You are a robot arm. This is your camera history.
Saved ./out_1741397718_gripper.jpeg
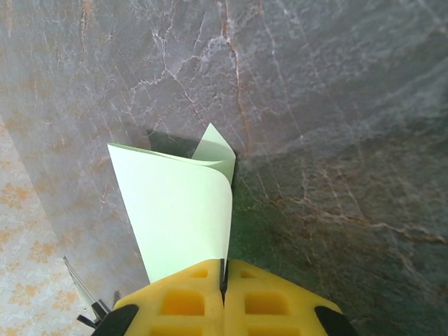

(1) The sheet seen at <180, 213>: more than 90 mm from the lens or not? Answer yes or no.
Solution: yes
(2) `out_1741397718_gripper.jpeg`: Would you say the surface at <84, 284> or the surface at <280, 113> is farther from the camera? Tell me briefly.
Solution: Probably the surface at <84, 284>.
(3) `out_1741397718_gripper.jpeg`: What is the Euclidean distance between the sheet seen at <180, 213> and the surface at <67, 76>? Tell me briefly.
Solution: About 120 mm, straight-line.
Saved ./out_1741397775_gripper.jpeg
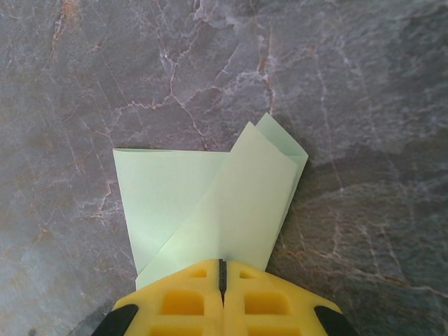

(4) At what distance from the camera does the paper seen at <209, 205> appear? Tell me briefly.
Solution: It's 87 mm away.
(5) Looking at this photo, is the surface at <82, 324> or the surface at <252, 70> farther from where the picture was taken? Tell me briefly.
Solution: My answer is the surface at <82, 324>.
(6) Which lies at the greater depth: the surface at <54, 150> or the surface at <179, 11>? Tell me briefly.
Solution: The farther one is the surface at <54, 150>.
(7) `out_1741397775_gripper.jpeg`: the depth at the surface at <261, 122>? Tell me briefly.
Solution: I'd say 71 mm.
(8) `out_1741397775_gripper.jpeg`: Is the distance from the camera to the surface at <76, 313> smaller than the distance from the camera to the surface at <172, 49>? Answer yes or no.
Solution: no
